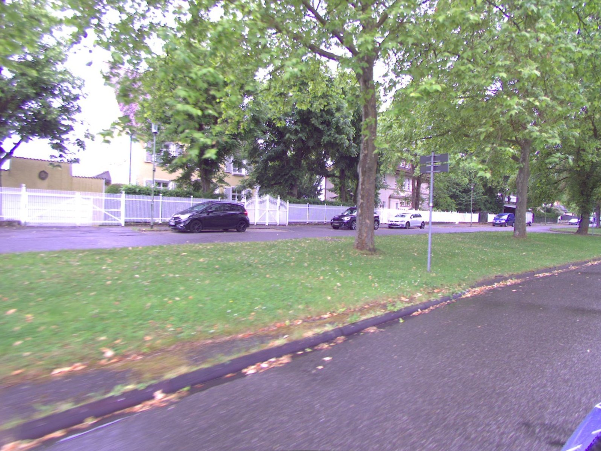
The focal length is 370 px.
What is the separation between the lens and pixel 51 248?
9822mm

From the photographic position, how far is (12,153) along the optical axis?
683 inches

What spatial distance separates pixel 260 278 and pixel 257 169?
82.5 ft

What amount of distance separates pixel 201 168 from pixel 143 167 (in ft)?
26.1

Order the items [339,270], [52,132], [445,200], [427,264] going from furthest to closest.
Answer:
[445,200] → [52,132] → [427,264] → [339,270]

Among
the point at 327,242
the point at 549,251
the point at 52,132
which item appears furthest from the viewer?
the point at 52,132

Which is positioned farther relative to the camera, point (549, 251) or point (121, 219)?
point (121, 219)

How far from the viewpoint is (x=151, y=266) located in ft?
24.3

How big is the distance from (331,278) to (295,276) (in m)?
0.74

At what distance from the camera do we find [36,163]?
70.6 feet

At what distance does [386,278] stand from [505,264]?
18.6 feet

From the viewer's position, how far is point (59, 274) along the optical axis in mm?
6409

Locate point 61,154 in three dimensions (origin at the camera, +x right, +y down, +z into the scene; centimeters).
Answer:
(-1210, -344, 1907)

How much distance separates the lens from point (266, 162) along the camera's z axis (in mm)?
31956

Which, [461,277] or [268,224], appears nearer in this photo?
[461,277]

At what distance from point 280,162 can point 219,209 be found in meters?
15.3

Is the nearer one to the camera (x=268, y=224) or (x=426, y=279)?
(x=426, y=279)

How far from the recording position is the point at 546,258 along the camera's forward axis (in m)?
13.7

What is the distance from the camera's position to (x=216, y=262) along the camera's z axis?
321 inches

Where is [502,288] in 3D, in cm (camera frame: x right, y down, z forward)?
(465, 141, 853)

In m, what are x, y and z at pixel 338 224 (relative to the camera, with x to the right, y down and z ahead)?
(2.66, -0.08, 26.11)

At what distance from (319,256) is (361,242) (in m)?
1.92

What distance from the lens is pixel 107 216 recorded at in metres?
19.6
